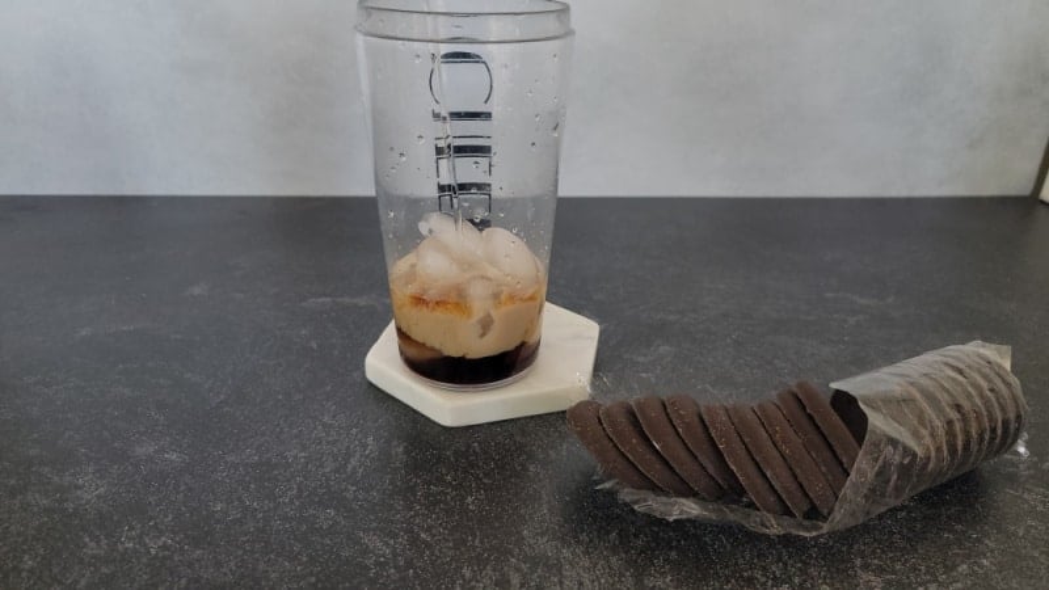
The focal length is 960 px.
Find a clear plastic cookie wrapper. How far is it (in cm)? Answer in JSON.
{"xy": [884, 435], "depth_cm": 36.3}
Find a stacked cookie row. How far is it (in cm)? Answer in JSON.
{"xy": [728, 447], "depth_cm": 36.6}
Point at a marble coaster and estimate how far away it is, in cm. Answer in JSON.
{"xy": [509, 399], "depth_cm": 43.7}
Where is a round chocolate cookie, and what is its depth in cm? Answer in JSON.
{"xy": [769, 458], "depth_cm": 36.5}
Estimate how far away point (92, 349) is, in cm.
48.9
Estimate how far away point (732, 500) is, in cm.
38.2
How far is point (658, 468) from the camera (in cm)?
37.1
